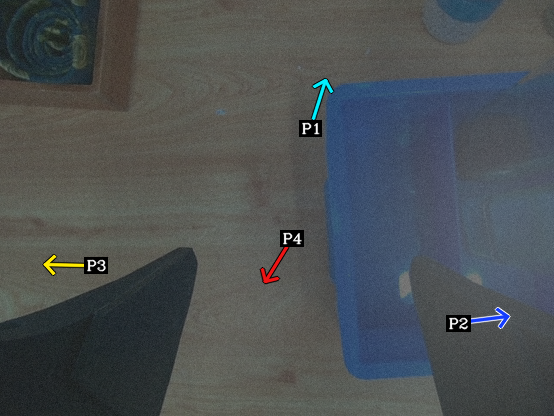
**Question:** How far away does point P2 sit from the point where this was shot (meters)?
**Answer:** 0.079

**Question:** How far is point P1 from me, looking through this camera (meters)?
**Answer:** 0.340

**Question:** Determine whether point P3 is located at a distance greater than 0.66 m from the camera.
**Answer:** nope

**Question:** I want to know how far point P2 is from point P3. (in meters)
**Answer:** 0.388

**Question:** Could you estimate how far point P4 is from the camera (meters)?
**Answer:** 0.337

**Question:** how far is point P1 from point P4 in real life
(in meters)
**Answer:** 0.191

